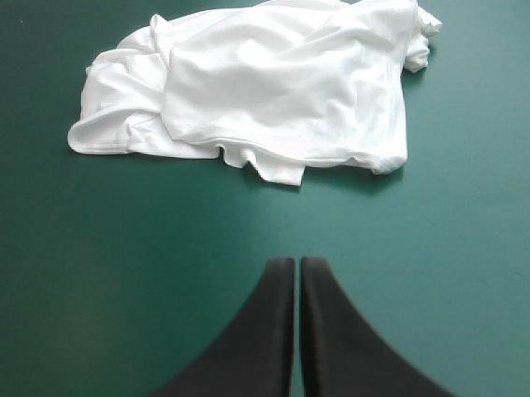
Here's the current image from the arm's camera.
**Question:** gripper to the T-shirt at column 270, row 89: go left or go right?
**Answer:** left

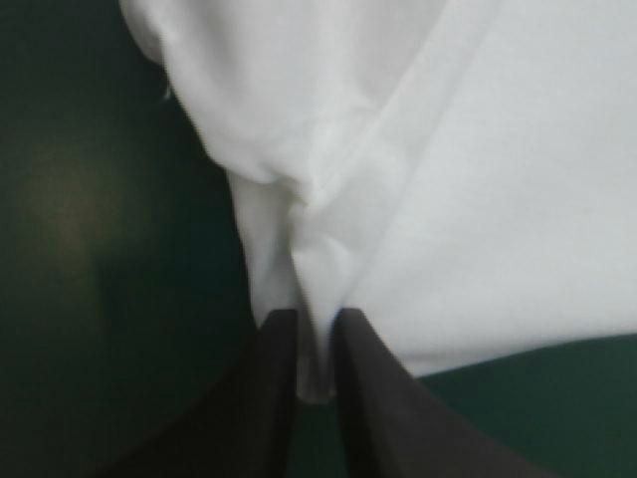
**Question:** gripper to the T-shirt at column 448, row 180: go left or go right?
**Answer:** right

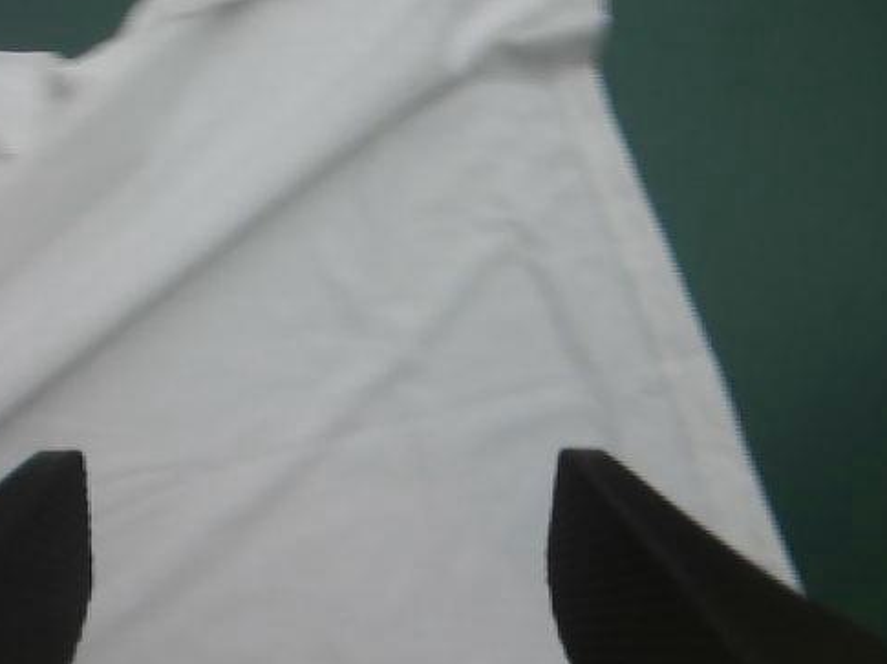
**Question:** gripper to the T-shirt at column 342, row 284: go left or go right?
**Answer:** right

